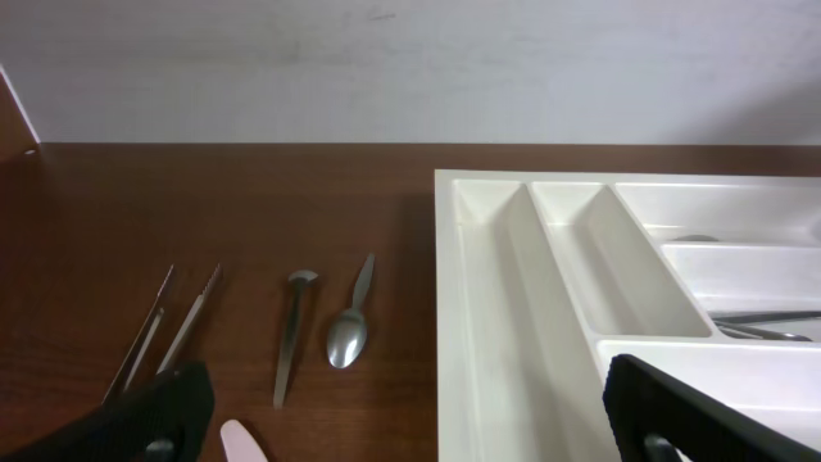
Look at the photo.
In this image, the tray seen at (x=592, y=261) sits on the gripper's right.
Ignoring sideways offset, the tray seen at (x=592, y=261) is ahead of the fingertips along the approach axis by 11 inches.
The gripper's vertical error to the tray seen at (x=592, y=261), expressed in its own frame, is 5 inches down.
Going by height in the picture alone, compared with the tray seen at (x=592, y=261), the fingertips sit lower.
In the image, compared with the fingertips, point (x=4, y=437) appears lower.
